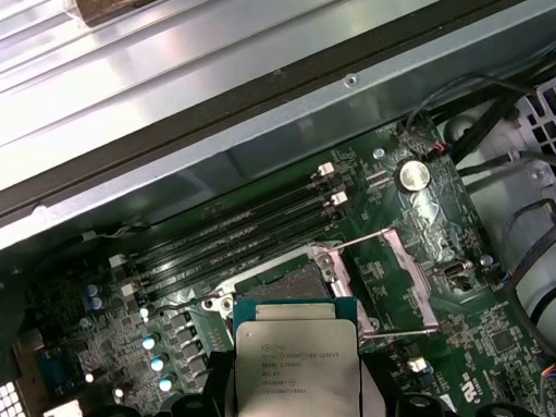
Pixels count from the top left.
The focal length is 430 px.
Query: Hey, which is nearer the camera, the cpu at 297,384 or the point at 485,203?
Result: the cpu at 297,384
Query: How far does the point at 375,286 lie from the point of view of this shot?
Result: Looks like 11.4 in.
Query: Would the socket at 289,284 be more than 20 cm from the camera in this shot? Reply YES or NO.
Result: YES
